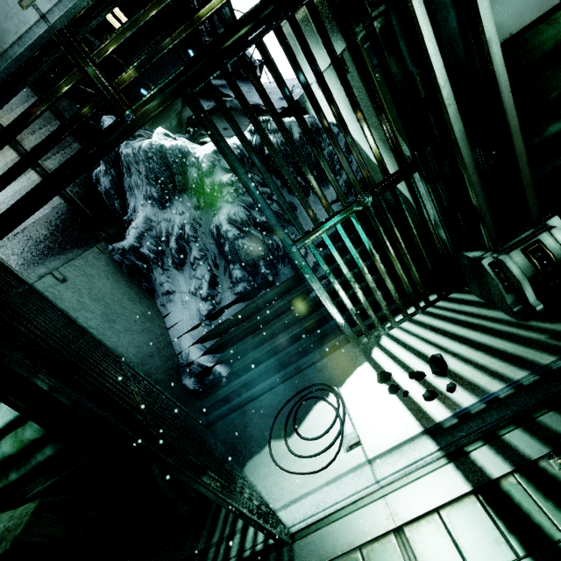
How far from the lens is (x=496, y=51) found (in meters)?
1.85

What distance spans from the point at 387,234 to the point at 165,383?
3393mm

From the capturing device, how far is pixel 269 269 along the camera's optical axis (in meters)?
3.87

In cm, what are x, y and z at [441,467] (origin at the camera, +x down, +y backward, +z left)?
(133, -199, -114)

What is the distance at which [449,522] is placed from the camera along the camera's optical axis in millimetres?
1752

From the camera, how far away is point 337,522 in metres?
2.09

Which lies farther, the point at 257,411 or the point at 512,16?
the point at 257,411

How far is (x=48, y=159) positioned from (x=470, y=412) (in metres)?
5.88

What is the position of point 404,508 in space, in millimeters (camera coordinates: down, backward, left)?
(1569, -1928, -852)

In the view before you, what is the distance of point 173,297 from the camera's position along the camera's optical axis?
427 centimetres

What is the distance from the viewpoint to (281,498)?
2455 millimetres

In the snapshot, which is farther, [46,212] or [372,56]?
[46,212]

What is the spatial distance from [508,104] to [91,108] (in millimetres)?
2974

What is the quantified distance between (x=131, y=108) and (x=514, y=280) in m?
3.33

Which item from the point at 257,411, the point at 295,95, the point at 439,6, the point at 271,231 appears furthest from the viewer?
the point at 295,95

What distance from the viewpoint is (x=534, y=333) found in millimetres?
2316

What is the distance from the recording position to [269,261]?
3.87m

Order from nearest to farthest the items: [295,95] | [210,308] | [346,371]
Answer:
[346,371] → [210,308] → [295,95]

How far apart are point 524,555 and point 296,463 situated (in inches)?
64.2

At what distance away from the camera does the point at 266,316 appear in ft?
12.5

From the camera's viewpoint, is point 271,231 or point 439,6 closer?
point 439,6

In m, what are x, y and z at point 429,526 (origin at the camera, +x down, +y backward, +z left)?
(1.57, -1.79, -0.95)

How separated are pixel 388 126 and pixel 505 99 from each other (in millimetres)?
768
